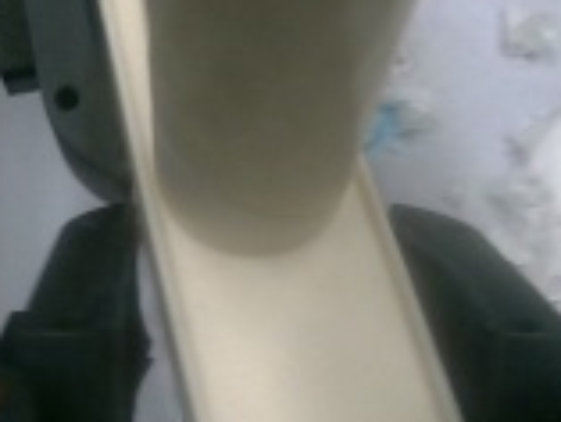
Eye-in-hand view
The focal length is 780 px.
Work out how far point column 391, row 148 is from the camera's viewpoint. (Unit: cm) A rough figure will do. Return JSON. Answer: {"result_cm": 25}
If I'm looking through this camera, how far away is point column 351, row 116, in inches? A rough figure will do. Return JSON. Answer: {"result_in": 3}
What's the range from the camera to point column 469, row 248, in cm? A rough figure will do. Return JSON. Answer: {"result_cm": 10}
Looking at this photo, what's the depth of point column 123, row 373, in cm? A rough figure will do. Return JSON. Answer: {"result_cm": 8}
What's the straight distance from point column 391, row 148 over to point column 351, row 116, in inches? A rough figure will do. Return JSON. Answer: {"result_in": 7}
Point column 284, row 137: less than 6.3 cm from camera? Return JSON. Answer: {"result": false}
